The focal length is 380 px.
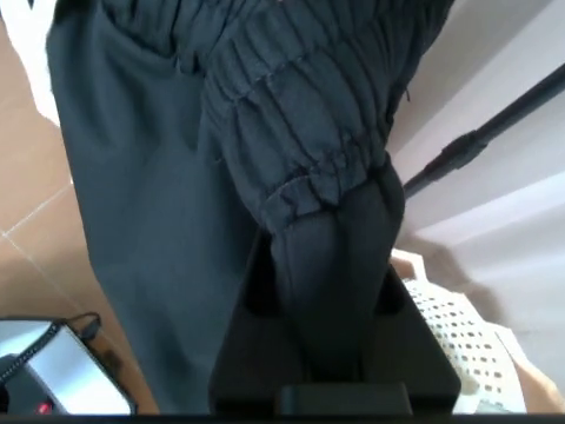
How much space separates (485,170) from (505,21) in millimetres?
339

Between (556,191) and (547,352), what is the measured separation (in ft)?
2.333

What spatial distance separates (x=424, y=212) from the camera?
1.098m

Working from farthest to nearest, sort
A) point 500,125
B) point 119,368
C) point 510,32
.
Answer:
point 119,368 > point 510,32 > point 500,125

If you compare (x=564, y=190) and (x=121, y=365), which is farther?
(x=121, y=365)

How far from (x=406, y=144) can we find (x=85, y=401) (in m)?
0.944

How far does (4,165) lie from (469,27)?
127.0 centimetres

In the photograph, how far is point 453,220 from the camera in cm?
102.3

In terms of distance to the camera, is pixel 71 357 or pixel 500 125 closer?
pixel 500 125

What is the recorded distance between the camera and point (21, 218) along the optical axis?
108.7cm

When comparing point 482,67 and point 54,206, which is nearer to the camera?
point 482,67

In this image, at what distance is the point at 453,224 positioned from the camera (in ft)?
3.405

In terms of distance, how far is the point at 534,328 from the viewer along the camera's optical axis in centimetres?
112.5

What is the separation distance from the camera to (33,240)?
107.7 centimetres

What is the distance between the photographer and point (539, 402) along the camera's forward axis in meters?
1.262

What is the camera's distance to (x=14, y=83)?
121.4cm

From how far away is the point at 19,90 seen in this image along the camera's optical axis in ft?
3.969

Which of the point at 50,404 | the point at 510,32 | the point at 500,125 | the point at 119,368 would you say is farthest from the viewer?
the point at 119,368

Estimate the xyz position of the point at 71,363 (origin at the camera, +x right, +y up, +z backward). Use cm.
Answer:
(-45.7, -32.7, -80.1)

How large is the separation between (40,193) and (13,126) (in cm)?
24.6

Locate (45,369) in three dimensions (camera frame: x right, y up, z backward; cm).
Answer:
(-50.6, -33.5, -78.7)

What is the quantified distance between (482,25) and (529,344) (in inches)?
41.31

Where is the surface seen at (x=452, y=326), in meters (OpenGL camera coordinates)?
(0.483, -0.327, -1.070)
